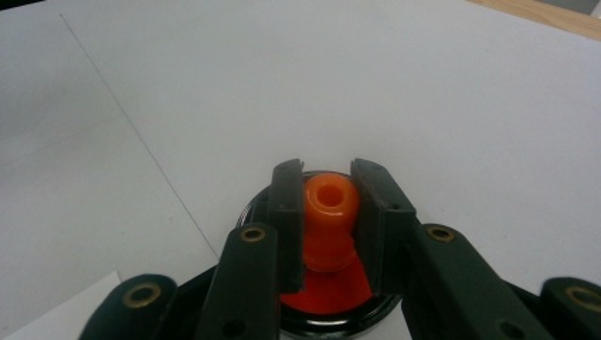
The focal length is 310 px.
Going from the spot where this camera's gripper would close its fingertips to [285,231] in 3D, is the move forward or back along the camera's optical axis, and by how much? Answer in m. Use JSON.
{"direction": "back", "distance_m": 0.037}

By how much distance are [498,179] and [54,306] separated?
0.657 ft

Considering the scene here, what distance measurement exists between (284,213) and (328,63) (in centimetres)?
17.3

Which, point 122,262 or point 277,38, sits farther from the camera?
point 277,38

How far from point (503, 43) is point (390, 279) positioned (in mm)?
240

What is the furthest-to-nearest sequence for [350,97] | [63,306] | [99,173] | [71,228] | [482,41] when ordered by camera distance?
[482,41] > [350,97] > [99,173] > [71,228] > [63,306]

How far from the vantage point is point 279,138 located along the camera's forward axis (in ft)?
0.573

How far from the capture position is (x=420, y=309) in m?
0.067

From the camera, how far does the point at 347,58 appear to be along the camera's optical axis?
8.85 inches

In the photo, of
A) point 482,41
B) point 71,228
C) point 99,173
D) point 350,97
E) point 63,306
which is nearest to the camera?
point 63,306

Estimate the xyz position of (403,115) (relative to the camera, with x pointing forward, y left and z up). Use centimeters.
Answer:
(18.3, -6.1, 3.2)

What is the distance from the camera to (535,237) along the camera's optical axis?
5.08 inches

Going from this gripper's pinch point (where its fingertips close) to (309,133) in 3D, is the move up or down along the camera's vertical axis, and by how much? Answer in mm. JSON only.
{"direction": "up", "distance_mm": 27}

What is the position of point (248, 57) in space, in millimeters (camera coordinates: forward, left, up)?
(232, 39, 85)

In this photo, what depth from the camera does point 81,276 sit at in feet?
0.413

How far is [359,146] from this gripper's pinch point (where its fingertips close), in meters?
0.063

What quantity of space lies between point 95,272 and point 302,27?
8.96 inches

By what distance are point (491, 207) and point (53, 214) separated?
20.5cm

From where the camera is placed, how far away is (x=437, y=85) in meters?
0.201

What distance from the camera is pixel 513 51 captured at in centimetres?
22.4

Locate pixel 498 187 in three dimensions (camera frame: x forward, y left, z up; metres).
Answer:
(0.146, -0.095, -0.009)

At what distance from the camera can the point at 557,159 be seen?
156mm

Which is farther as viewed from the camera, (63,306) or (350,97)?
(350,97)

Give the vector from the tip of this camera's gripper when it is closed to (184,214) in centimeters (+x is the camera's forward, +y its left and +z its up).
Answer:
(3.2, 6.3, -1.5)

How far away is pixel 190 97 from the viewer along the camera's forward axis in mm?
203

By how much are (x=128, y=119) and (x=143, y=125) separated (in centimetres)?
1.3
